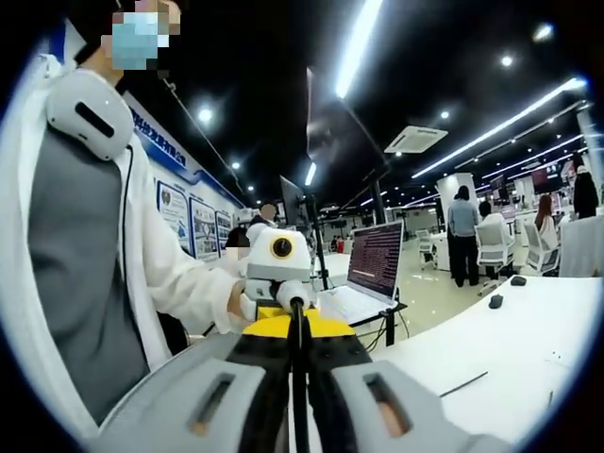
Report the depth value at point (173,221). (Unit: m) 1.930 meters
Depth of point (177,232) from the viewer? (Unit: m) 2.012 meters
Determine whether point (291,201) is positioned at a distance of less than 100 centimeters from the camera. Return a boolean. false
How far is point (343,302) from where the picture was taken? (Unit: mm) 631 millimeters
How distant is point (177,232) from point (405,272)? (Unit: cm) 451.6 centimeters
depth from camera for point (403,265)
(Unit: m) 4.619 meters
